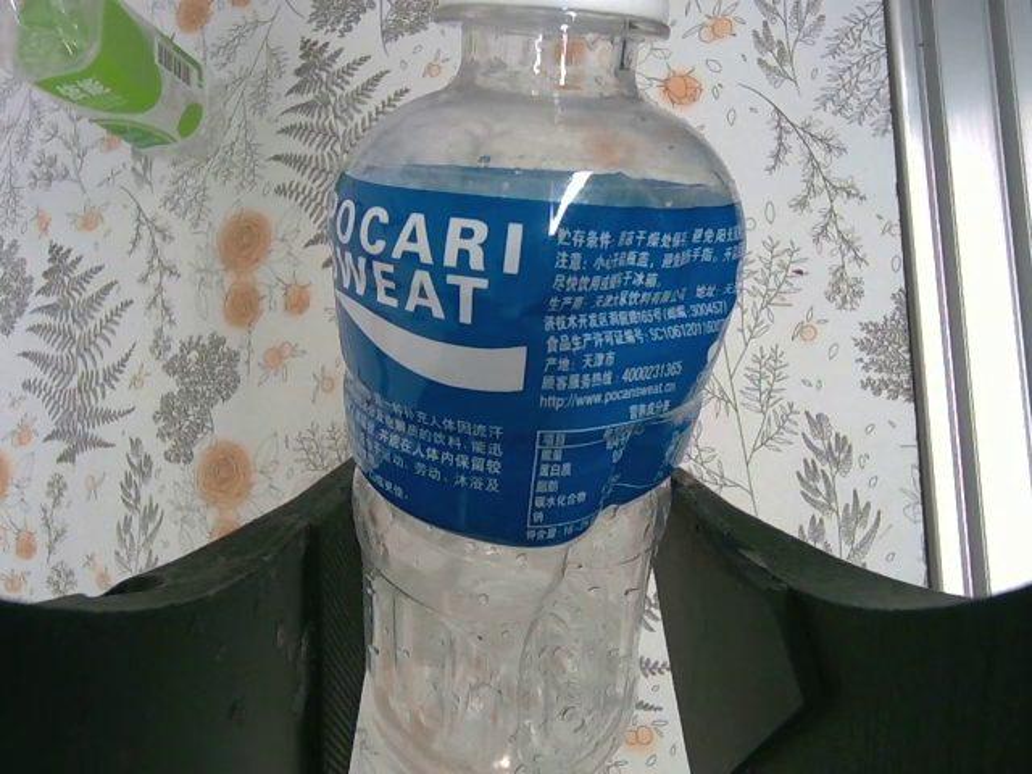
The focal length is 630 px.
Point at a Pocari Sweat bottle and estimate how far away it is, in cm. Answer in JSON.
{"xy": [536, 226], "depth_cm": 7.0}
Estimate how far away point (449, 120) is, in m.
0.081
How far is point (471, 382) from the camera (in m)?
0.077
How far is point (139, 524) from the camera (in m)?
0.399
